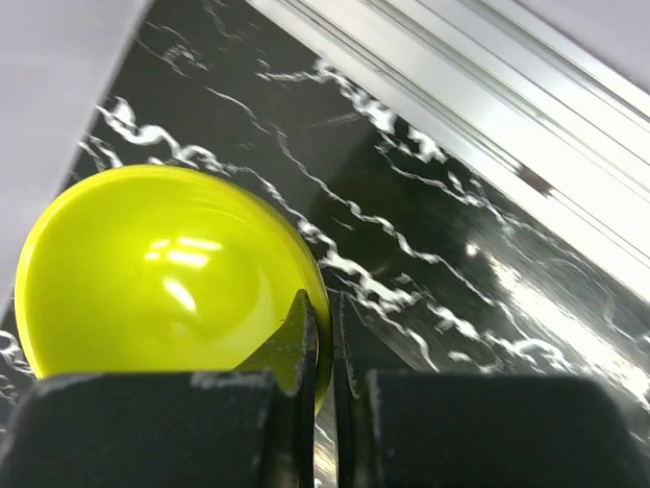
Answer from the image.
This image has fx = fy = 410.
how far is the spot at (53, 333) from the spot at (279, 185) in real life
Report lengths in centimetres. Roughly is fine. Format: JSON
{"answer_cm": 17}
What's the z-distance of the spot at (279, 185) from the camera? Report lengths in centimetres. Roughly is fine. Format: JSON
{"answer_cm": 28}
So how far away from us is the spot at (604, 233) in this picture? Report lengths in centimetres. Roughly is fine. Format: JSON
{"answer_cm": 23}
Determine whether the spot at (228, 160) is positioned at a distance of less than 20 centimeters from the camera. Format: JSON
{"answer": false}
